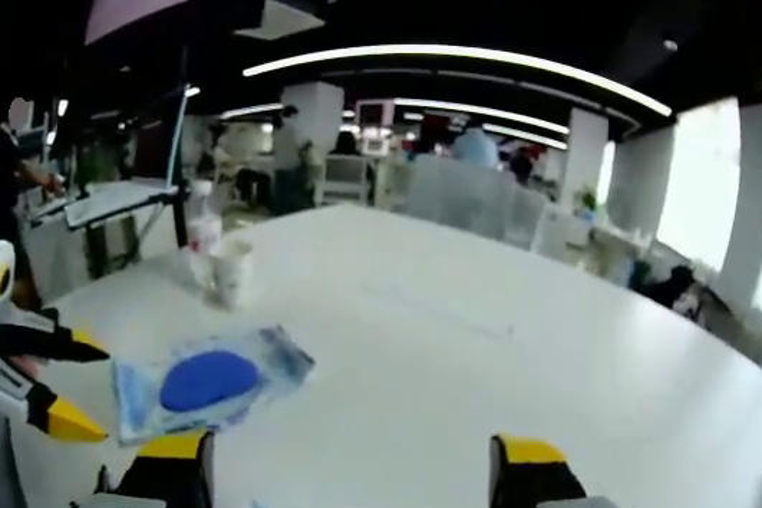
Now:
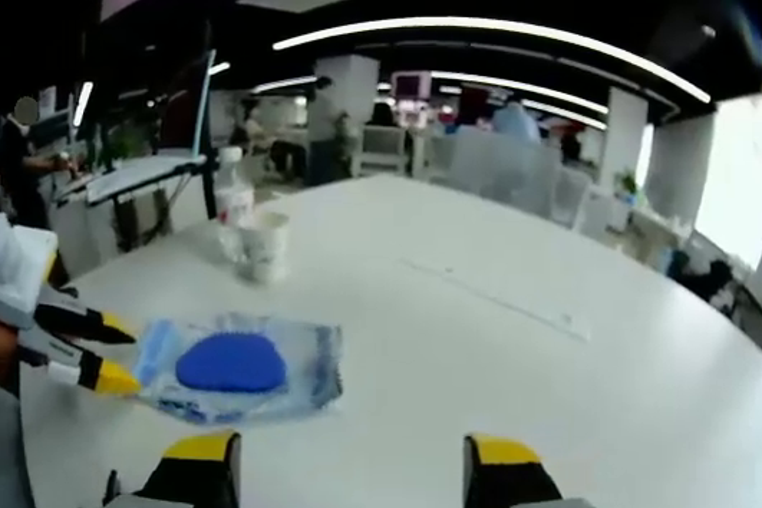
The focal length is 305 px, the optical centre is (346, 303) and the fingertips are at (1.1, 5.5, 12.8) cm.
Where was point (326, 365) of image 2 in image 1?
[295, 375]
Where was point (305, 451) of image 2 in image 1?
[274, 448]
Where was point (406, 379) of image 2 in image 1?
[367, 389]
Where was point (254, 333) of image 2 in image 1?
[224, 351]
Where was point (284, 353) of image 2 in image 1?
[254, 367]
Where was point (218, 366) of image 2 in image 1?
[193, 379]
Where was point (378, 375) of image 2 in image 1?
[340, 386]
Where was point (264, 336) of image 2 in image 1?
[234, 353]
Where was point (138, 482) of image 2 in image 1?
[118, 479]
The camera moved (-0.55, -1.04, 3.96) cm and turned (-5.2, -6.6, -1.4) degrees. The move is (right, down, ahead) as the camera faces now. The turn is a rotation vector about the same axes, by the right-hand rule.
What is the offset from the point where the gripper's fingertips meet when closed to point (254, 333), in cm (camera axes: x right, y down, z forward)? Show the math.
Match in image 1: (224, 351)
Lens distortion: too large to triangulate
Estimated depth: about 30.6 cm
Right of the camera: about -9.6 cm
Down from the camera: about 3.1 cm
Offset = (right, down, depth) - fingertips = (-9.6, 3.1, 30.6) - (1.1, 5.5, 12.8) = (-10.7, -2.4, 17.8) cm
Would closing now pinch that exact spot? no
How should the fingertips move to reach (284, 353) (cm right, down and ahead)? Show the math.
Match in image 1: (254, 367)
Lens distortion: too large to triangulate
Estimated depth: about 28.8 cm
Right of the camera: about -6.0 cm
Down from the camera: about 4.8 cm
Offset = (right, down, depth) - fingertips = (-6.0, 4.8, 28.8) - (1.1, 5.5, 12.8) = (-7.1, -0.7, 16.0) cm
Would closing now pinch that exact spot? no
